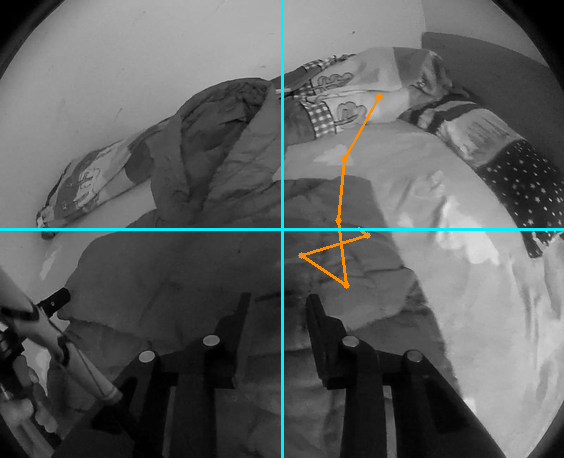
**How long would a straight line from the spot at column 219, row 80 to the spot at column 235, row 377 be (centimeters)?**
Taking depth into account, the spot at column 219, row 80 and the spot at column 235, row 377 are 105.1 cm apart.

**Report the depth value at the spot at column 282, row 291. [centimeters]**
The distance between the lens and the spot at column 282, row 291 is 17.6 cm.

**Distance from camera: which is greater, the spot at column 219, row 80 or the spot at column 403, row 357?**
In this photo, of the spot at column 219, row 80 and the spot at column 403, row 357, the more distant one is the spot at column 219, row 80.

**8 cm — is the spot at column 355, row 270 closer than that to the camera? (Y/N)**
N.

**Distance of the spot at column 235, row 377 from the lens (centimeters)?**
In camera coordinates, the spot at column 235, row 377 has a depth of 6.5 cm.

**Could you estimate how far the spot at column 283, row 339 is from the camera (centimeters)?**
The distance between the lens and the spot at column 283, row 339 is 16.1 cm.

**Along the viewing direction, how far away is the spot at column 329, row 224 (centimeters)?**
The distance between the lens and the spot at column 329, row 224 is 22.3 cm.

